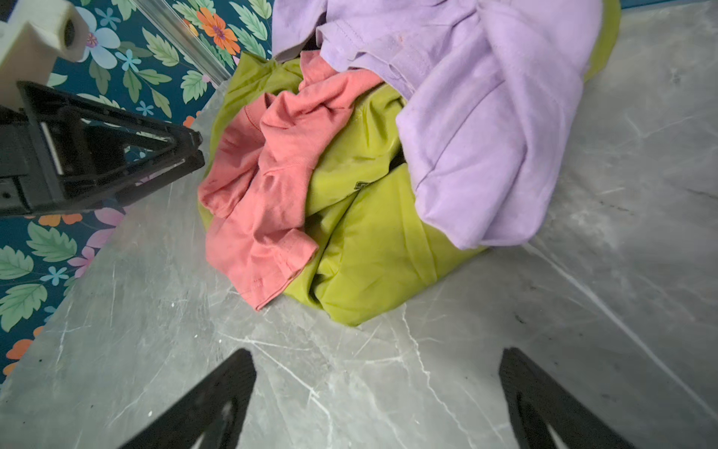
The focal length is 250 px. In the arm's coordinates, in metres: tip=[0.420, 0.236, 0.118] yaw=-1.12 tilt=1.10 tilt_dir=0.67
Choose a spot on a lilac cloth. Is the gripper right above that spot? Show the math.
Lilac cloth: at (484, 64)
Where the gripper would land: (430, 375)
Error right in the image ≈ 0.073 m
Error up in the image ≈ 0.139 m
Image right, in the arm's axes = (cos(yaw), sin(yaw)) = (cos(-1.12), sin(-1.12)) = (0.436, -0.900)
Image up, in the arm's axes = (-sin(yaw), cos(yaw)) = (0.900, 0.436)
Move = error right * image right + error up * image up = 0.073 * (0.436, -0.900) + 0.139 * (0.900, 0.436) = (0.157, -0.005) m
Target = tip + move = (0.420, 0.236) + (0.157, -0.005) = (0.577, 0.231) m
Length of the move = sqrt(0.157^2 + (-0.005)^2) = 0.157 m
Lined up (within 0.02 m)? 0.157 >= 0.02, so no
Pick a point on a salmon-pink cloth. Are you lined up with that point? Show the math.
Salmon-pink cloth: at (278, 136)
Where the gripper would land: (430, 375)
Error right in the image ≈ -0.077 m
Error up in the image ≈ 0.147 m
Image right, in the arm's axes = (cos(yaw), sin(yaw)) = (cos(-1.12), sin(-1.12)) = (0.436, -0.900)
Image up, in the arm's axes = (-sin(yaw), cos(yaw)) = (0.900, 0.436)
Move = error right * image right + error up * image up = -0.077 * (0.436, -0.900) + 0.147 * (0.900, 0.436) = (0.099, 0.133) m
Target = tip + move = (0.420, 0.236) + (0.099, 0.133) = (0.519, 0.369) m
Length of the move = sqrt(0.099^2 + 0.133^2) = 0.166 m
Lined up (within 0.02 m)? 0.166 >= 0.02, so no
